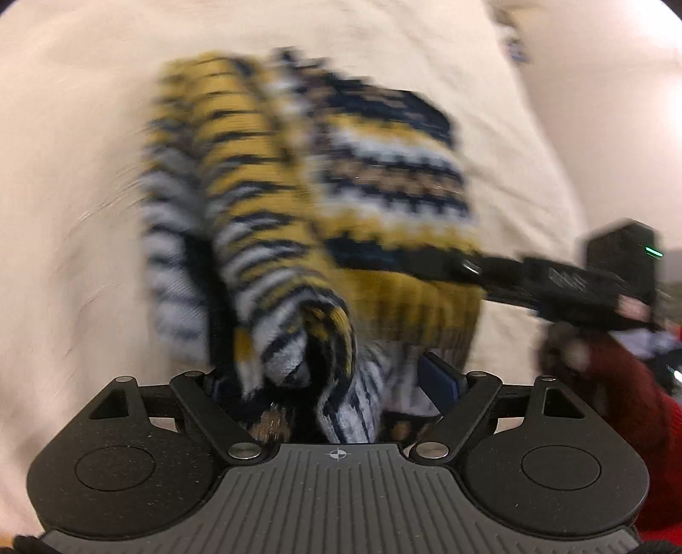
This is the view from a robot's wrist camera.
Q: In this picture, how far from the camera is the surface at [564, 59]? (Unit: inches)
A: 43.6
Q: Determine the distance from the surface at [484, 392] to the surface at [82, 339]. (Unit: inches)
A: 6.7
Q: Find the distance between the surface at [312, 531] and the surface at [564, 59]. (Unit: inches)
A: 83.1
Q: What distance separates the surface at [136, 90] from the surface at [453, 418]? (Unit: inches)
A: 8.5
